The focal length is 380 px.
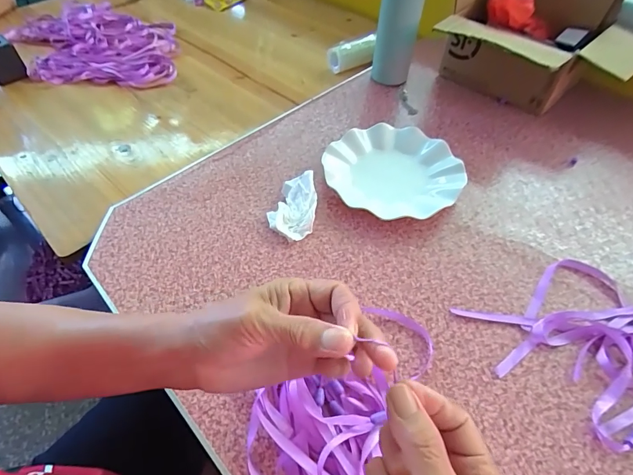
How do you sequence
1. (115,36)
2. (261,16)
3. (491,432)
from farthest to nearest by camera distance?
(261,16)
(115,36)
(491,432)

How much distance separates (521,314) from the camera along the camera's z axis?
16.53 inches

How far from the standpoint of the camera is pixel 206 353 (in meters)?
0.247

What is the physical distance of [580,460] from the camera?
0.338 m

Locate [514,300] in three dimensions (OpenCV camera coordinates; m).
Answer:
(0.216, 0.069, 0.430)

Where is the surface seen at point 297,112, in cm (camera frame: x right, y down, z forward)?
(-3.3, -20.9, 63.6)

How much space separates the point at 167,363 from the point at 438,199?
0.373m

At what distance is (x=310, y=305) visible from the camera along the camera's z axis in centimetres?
26.5

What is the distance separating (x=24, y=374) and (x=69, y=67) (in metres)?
0.712

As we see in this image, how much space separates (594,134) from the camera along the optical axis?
0.607m

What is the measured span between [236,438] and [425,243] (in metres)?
0.304

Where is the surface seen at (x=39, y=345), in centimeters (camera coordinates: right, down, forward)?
(-22.1, 8.6, 29.0)

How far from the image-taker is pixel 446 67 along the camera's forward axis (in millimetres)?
694

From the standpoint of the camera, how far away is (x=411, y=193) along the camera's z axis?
1.690ft

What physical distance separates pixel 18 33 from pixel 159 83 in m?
0.412

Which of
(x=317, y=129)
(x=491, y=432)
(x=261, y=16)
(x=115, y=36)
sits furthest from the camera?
(x=261, y=16)

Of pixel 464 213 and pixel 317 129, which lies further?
pixel 317 129

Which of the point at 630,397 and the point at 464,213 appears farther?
the point at 464,213

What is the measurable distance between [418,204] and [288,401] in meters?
0.288

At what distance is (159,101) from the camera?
0.704m

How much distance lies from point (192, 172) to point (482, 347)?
435 millimetres

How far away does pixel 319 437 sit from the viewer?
0.320 meters

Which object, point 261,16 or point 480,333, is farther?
point 261,16
